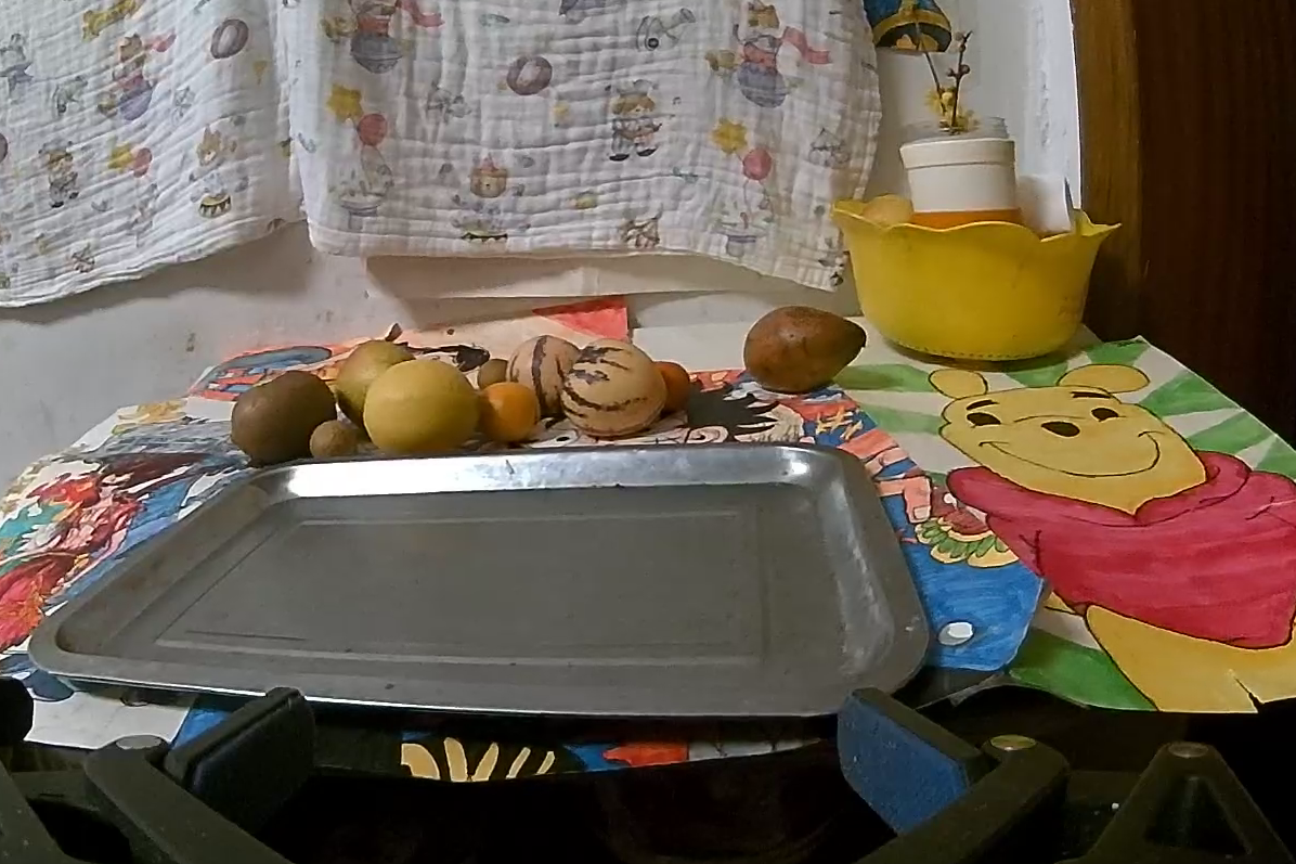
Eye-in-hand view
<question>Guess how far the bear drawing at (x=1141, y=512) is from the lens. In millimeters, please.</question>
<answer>296 millimeters</answer>
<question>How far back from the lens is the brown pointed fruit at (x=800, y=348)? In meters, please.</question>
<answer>0.457 meters</answer>
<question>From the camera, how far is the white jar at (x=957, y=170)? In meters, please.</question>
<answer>0.464 meters</answer>
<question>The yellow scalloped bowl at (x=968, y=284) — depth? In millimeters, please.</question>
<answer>457 millimeters</answer>
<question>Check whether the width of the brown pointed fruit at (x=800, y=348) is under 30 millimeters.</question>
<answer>no</answer>
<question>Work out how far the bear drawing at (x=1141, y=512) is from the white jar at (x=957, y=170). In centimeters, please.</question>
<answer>28.0 centimeters</answer>
